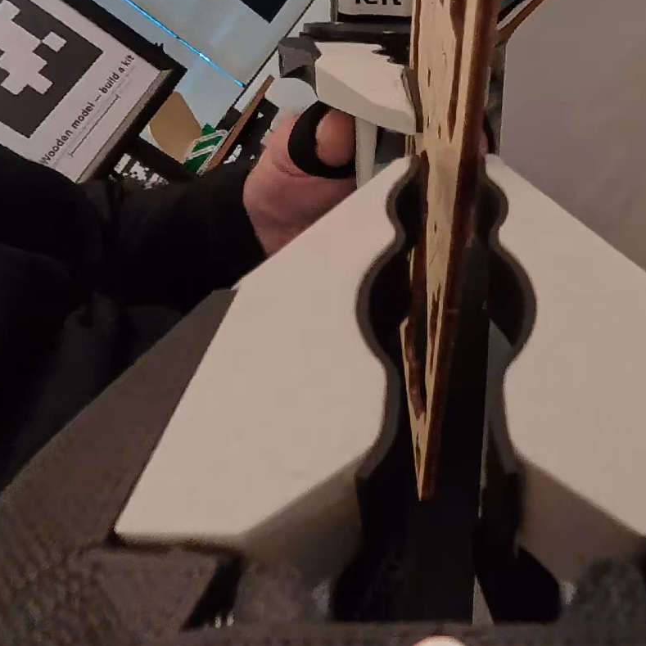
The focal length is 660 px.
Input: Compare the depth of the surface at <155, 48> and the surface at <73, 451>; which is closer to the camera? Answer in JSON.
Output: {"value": "surface at <73, 451>"}
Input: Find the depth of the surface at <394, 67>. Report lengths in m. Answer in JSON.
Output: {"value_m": 0.195}
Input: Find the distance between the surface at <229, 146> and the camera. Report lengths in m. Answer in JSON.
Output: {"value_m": 2.846}
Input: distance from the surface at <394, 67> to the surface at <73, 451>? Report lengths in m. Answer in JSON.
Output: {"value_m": 0.155}
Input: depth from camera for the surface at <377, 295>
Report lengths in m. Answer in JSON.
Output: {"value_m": 0.098}
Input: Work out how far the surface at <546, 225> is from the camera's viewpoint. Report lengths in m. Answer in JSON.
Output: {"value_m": 0.102}
